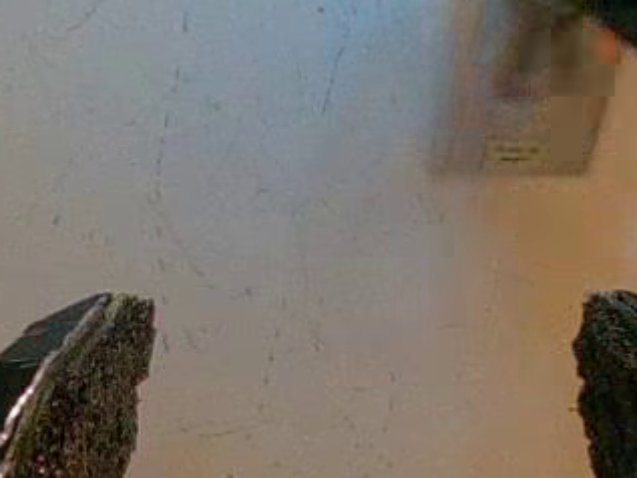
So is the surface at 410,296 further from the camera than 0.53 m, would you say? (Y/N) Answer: N
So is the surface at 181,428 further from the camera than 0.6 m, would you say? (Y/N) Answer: N
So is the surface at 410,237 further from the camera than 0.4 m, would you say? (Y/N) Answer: N
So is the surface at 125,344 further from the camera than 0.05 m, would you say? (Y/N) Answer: Y
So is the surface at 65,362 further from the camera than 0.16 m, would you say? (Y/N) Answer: N
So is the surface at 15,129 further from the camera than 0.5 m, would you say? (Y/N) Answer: N
